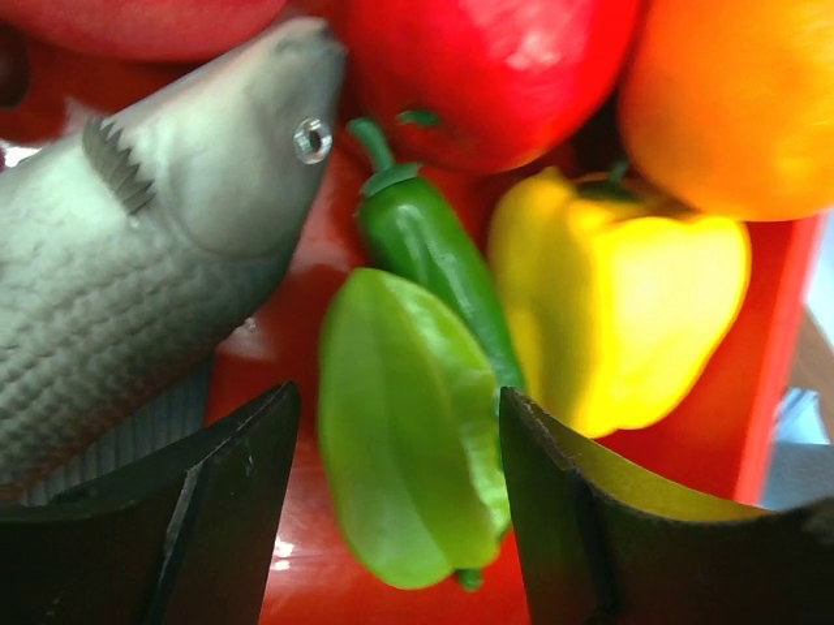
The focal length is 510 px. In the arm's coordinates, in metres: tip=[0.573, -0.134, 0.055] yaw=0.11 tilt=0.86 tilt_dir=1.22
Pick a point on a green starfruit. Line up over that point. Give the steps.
Green starfruit: at (411, 444)
Spot straight below the gripper: (397, 400)
Gap right in the picture ≈ -0.005 m (measured in the arm's xy plane; from this camera angle, the point appears right of the landing spot)
Gap up in the picture ≈ -0.007 m
Picture right, in the arm's axes = (cos(yaw), sin(yaw)) = (cos(0.11), sin(0.11)) = (0.994, 0.110)
Picture up, in the arm's axes = (-sin(yaw), cos(yaw)) = (-0.110, 0.994)
Move = gap right × picture right + gap up × picture up = -0.005 × (0.994, 0.110) + (-0.007) × (-0.110, 0.994) = (-0.004, -0.008) m
New position = tip + move = (0.573, -0.134) + (-0.004, -0.008) = (0.569, -0.142) m
Length of the move = √((-0.004)² + (-0.008)²) = 0.009 m
Already lined up (within 0.02 m)? 0.009 < 0.02, so yes
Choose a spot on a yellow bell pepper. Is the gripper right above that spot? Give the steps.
Yellow bell pepper: at (626, 314)
Spot straight below the gripper: (397, 400)
Gap right in the picture ≈ 0.059 m
Gap up in the picture ≈ 0.026 m
Picture right, in the arm's axes = (cos(yaw), sin(yaw)) = (cos(0.11), sin(0.11)) = (0.994, 0.110)
Picture up, in the arm's axes = (-sin(yaw), cos(yaw)) = (-0.110, 0.994)
Move = gap right × picture right + gap up × picture up = 0.059 × (0.994, 0.110) + 0.026 × (-0.110, 0.994) = (0.056, 0.032) m
New position = tip + move = (0.573, -0.134) + (0.056, 0.032) = (0.629, -0.102) m
Length of the move = √(0.056² + 0.032²) = 0.064 m
Lined up (within 0.02 m)? 0.064 ≥ 0.02, so no
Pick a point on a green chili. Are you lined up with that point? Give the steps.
Green chili: at (430, 249)
Spot straight below the gripper: (397, 400)
Gap right in the picture ≈ 0.010 m
Gap up in the picture ≈ 0.044 m
Picture right, in the arm's axes = (cos(yaw), sin(yaw)) = (cos(0.11), sin(0.11)) = (0.994, 0.110)
Picture up, in the arm's axes = (-sin(yaw), cos(yaw)) = (-0.110, 0.994)
Move = gap right × picture right + gap up × picture up = 0.010 × (0.994, 0.110) + 0.044 × (-0.110, 0.994) = (0.005, 0.045) m
New position = tip + move = (0.573, -0.134) + (0.005, 0.045) = (0.578, -0.089) m
Length of the move = √(0.005² + 0.045²) = 0.045 m
Lined up (within 0.02 m)? 0.045 ≥ 0.02, so no
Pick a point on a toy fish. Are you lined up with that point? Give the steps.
Toy fish: at (145, 288)
Spot straight below the gripper: (397, 400)
Gap right in the picture ≈ -0.063 m
Gap up in the picture ≈ 0.034 m
Picture right, in the arm's axes = (cos(yaw), sin(yaw)) = (cos(0.11), sin(0.11)) = (0.994, 0.110)
Picture up, in the arm's axes = (-sin(yaw), cos(yaw)) = (-0.110, 0.994)
Move = gap right × picture right + gap up × picture up = -0.063 × (0.994, 0.110) + 0.034 × (-0.110, 0.994) = (-0.066, 0.027) m
New position = tip + move = (0.573, -0.134) + (-0.066, 0.027) = (0.507, -0.107) m
Length of the move = √((-0.066)² + 0.027²) = 0.071 m
Lined up (within 0.02 m)? 0.071 ≥ 0.02, so no
